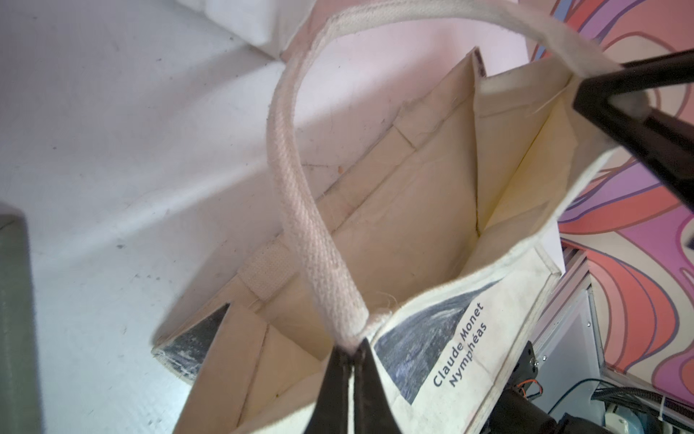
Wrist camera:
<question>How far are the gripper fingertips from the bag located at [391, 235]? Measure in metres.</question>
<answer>0.149</answer>
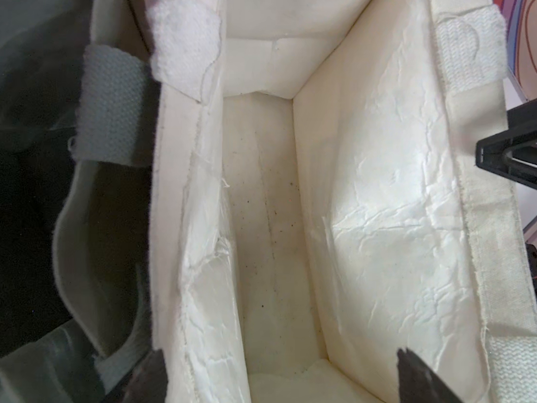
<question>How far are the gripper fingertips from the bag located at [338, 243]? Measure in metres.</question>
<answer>0.204</answer>
